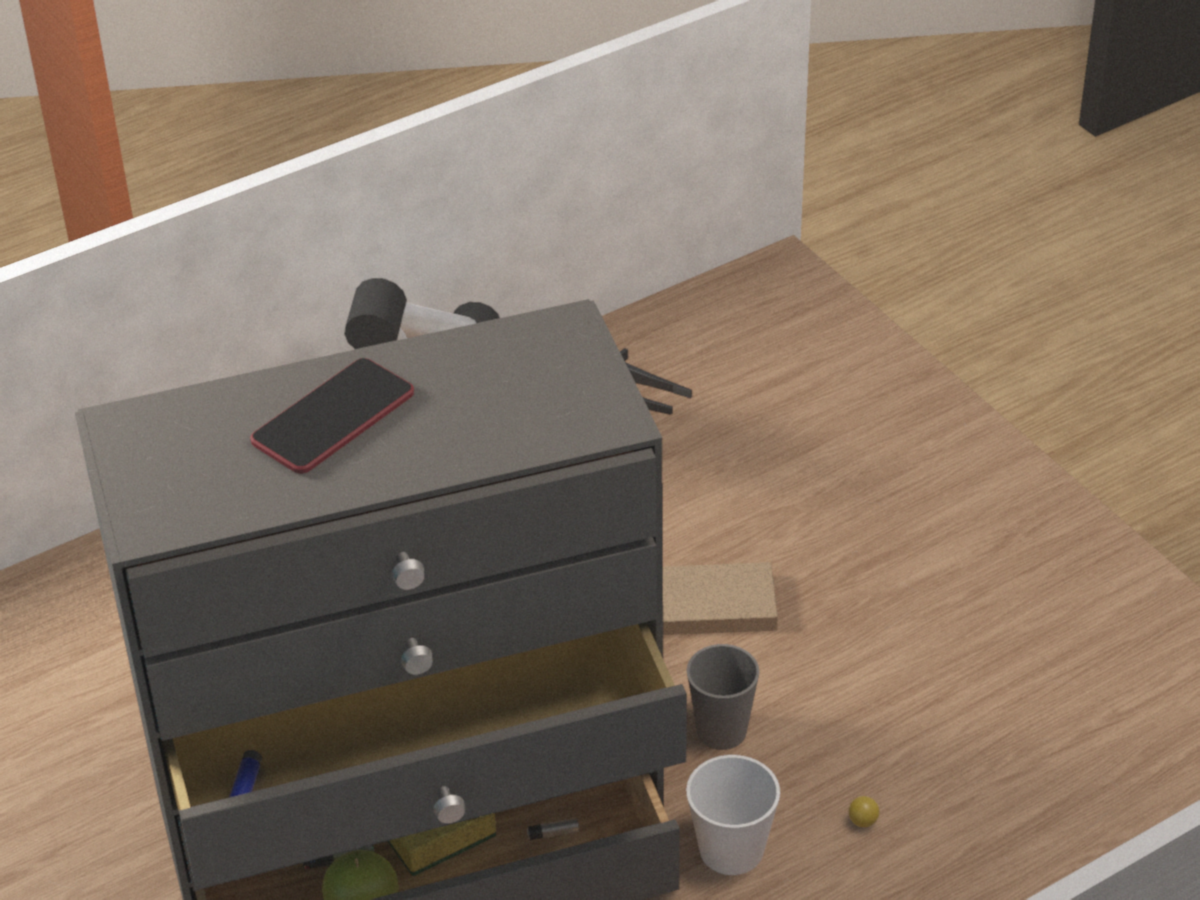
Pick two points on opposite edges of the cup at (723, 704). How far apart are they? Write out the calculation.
Actual size ≈ 10.8 cm
Edges: (723, 644), (723, 749)
Apparent size = 749 - 644 = 105 px
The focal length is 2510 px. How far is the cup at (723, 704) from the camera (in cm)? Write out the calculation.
Distance from the camera = focal length × actual size / apparent size = 2510 × 10.8 / 105 = 258.2 cm
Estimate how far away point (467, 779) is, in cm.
220.7
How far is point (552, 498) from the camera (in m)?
2.13
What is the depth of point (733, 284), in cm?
314.3
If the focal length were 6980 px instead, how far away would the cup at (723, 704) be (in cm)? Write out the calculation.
Distance from the camera = focal length × actual size / apparent size = 6980 × 10.8 / 105 = 717.9 cm
